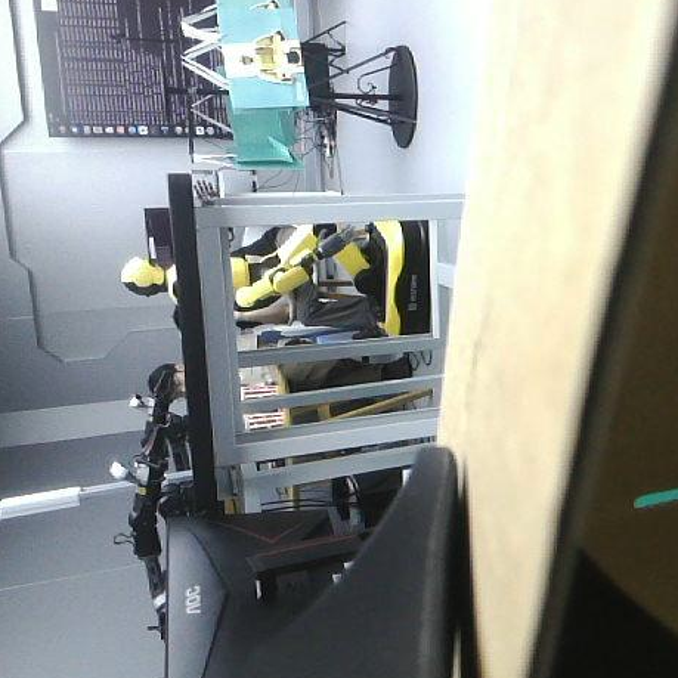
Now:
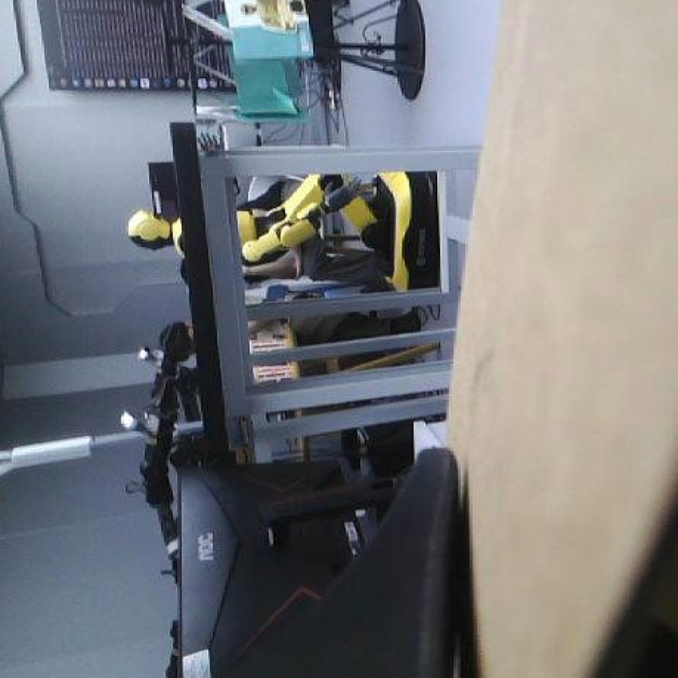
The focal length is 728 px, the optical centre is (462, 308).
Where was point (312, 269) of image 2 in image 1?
[304, 315]
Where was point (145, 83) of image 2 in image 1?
[143, 130]
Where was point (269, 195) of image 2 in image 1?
[263, 242]
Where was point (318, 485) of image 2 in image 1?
[307, 535]
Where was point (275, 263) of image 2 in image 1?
[268, 309]
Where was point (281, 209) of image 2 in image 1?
[275, 255]
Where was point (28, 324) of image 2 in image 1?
[19, 370]
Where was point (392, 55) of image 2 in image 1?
[386, 105]
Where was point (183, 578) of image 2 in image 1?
[171, 633]
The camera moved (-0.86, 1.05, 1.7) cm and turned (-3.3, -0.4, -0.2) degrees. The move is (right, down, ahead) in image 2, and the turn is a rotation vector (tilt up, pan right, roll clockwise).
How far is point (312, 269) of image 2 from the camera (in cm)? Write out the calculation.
In image 1: (304, 315)
Lens distortion: small
With the camera's turn undone = (304, 315) rotated by (3.3, 0.4, 0.2) degrees = (309, 273)
Parallax in y = 273 - 269 = 4 px, too small to triangulate
Estimated depth ~ 351.5 cm
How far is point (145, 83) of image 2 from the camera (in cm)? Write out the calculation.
In image 1: (143, 130)
Lens distortion: small
With the camera's turn undone = (143, 130) rotated by (3.3, 0.4, 0.2) degrees = (145, 84)
Parallax in y = 84 - 83 = 1 px, too small to triangulate
Estimated depth ~ 422.1 cm
